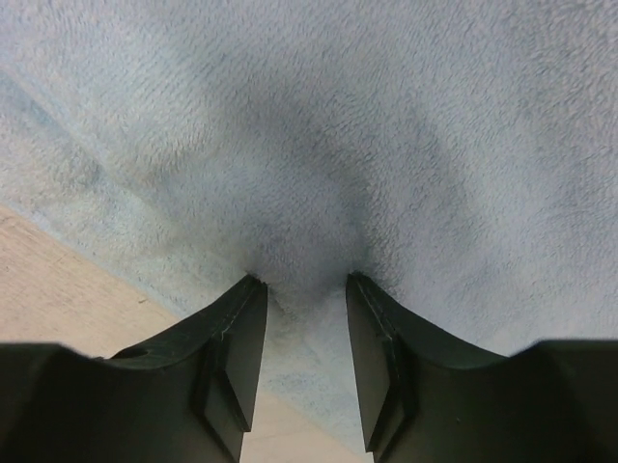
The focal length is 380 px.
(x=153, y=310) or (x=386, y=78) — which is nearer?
(x=386, y=78)

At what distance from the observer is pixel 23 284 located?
5.69 inches

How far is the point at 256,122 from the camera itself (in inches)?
4.40

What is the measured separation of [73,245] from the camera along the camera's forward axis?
0.443 feet

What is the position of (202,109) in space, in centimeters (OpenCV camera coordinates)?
(-3.0, -3.4, 10.8)

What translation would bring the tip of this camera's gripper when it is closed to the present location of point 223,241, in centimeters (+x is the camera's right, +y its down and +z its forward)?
(-2.7, -1.5, -1.1)

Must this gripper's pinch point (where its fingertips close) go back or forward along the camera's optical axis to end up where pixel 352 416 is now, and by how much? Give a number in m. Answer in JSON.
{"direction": "forward", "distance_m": 0.073}

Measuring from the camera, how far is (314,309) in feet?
0.535

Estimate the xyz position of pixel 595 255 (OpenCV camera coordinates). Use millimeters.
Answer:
(118, 10, 153)

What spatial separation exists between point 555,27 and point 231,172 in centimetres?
9.9

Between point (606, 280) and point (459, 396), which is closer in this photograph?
point (459, 396)

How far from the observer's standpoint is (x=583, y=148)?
0.403 feet

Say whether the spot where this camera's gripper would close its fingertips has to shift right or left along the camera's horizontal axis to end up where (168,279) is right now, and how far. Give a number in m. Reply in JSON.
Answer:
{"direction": "left", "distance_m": 0.051}

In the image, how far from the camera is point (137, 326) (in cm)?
16.3

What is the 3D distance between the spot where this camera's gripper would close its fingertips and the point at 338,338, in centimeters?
4.5

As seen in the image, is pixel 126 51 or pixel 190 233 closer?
pixel 126 51

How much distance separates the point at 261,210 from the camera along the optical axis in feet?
0.428

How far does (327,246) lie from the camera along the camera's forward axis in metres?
0.142

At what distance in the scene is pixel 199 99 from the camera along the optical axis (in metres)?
0.106

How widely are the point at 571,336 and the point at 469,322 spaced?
5.8 centimetres

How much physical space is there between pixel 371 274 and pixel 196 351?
92 millimetres

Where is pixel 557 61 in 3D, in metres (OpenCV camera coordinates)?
(0.070, -0.048, 0.106)

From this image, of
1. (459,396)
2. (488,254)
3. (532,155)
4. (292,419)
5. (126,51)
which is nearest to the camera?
(459,396)

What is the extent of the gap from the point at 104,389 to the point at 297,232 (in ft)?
0.326

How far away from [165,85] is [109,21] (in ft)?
0.062

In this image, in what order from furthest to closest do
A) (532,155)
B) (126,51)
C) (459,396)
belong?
(532,155), (126,51), (459,396)
